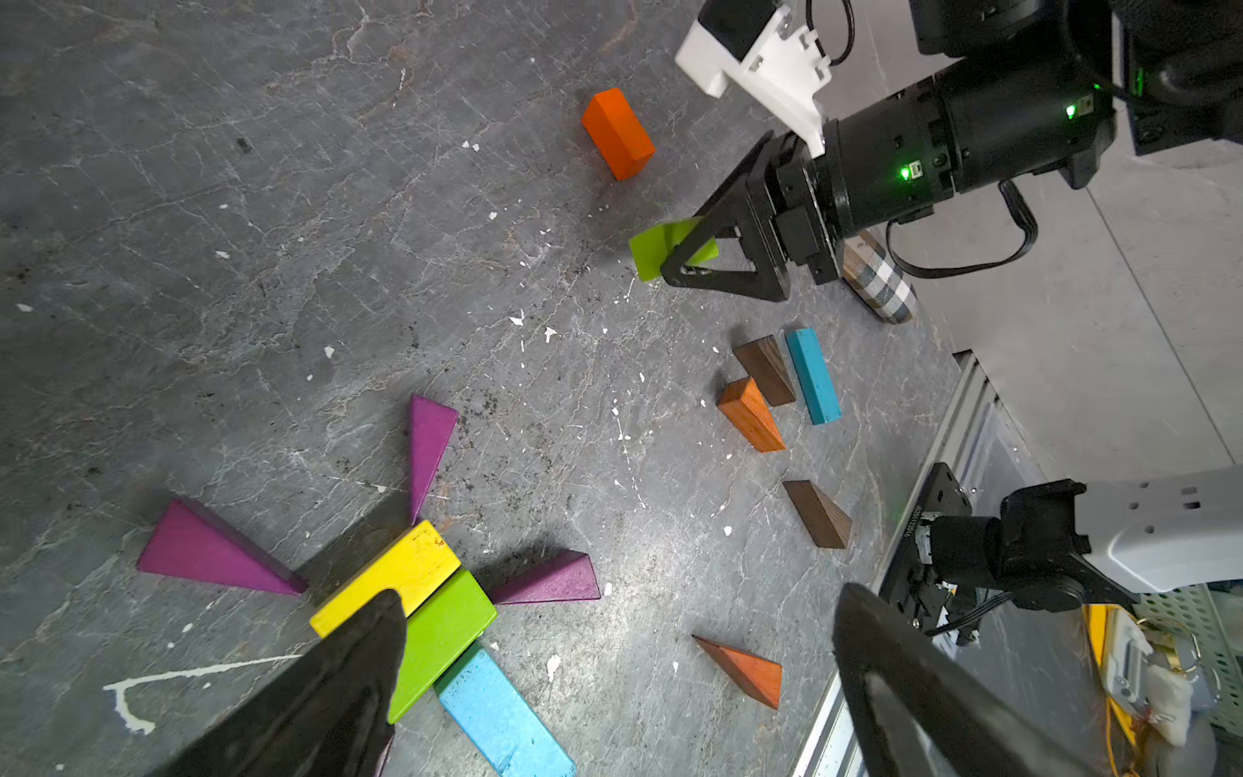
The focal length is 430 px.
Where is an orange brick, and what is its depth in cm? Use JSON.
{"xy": [610, 122], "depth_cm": 35.1}
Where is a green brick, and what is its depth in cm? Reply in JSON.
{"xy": [450, 619], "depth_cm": 21.4}
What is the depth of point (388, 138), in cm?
28.7
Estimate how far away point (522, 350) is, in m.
0.297
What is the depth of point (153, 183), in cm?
22.2
